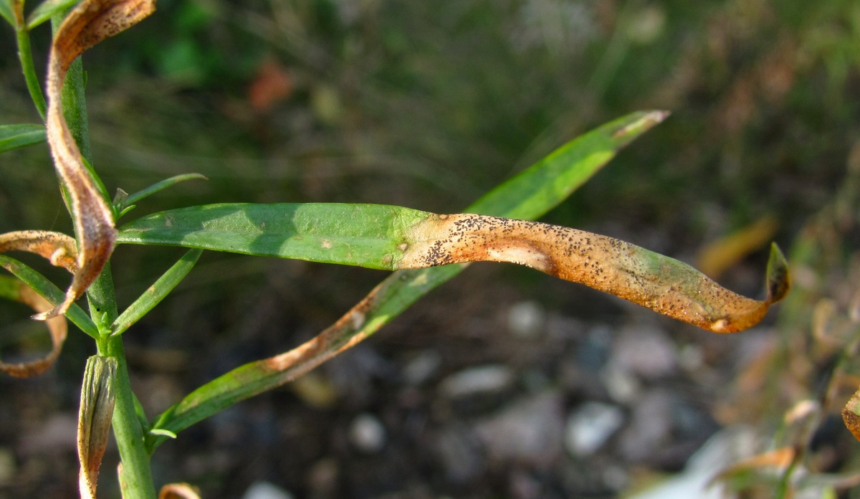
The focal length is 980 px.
the narrow green leaf located at x=418, y=283 span (inches) = 2.1
further back: the white pebble located at x=592, y=427 or the diseased leaf located at x=464, y=244 = white pebble
physical length of the diseased leaf located at x=464, y=244 (inches) = 1.9
